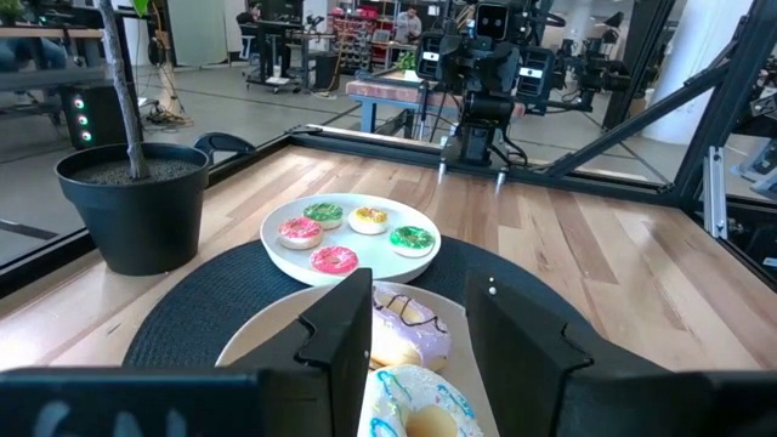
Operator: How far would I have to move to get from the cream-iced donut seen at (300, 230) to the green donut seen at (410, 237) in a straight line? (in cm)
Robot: 12.2
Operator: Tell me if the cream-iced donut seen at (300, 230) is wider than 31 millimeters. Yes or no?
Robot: Yes.
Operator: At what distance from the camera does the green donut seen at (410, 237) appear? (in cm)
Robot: 43.9
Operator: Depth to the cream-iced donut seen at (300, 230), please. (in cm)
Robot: 43.0
